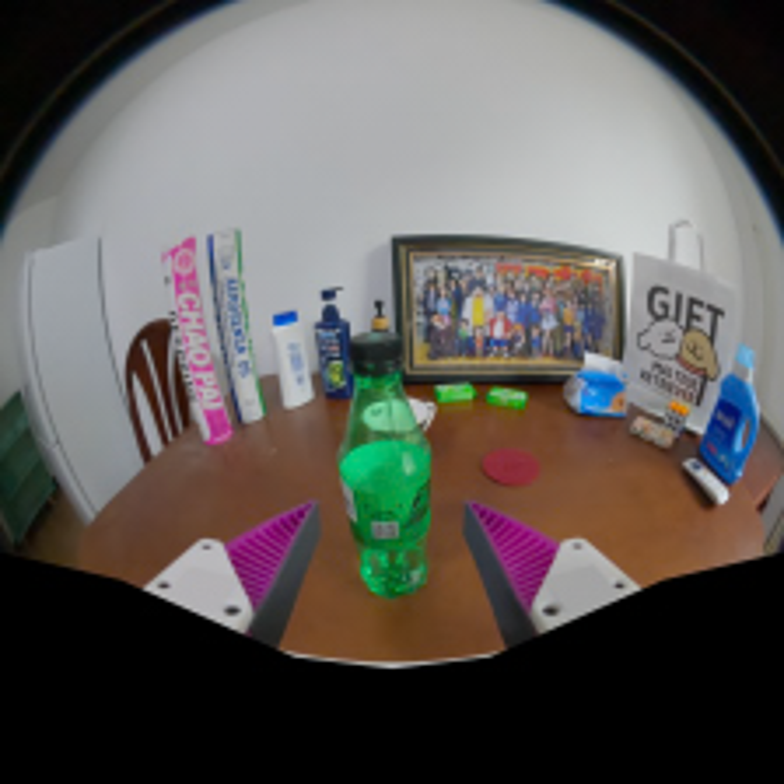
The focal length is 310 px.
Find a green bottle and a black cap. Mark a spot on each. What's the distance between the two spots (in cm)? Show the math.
Green bottle: pixel (383, 456), depth: about 18.1 cm
Black cap: pixel (372, 351), depth: about 16.5 cm
Offset across the image: about 6.1 cm
Depth offset = 18.1 - 16.5 = 1.6 cm
Total distance = sqrt(offset across the image^2 + depth offset^2) = sqrt(6.1^2 + 1.6^2) = 6.3 cm
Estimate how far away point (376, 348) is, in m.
0.17
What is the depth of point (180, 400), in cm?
77.8
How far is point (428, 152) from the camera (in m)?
0.59
